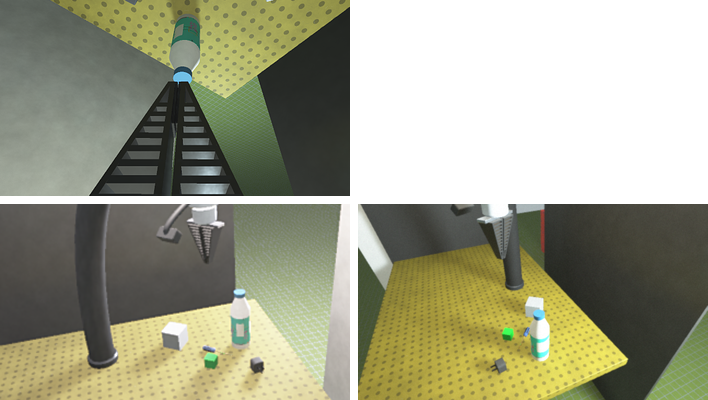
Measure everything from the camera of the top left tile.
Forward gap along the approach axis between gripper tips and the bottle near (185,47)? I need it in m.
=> ~0.18 metres
